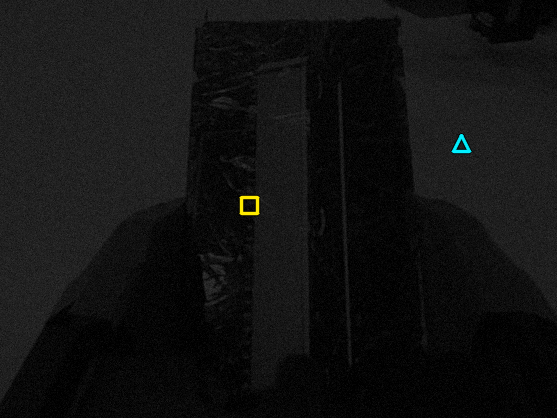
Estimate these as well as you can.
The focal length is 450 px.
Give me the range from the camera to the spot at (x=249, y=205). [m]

0.12 m.

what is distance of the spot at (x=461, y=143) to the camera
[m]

0.25 m.

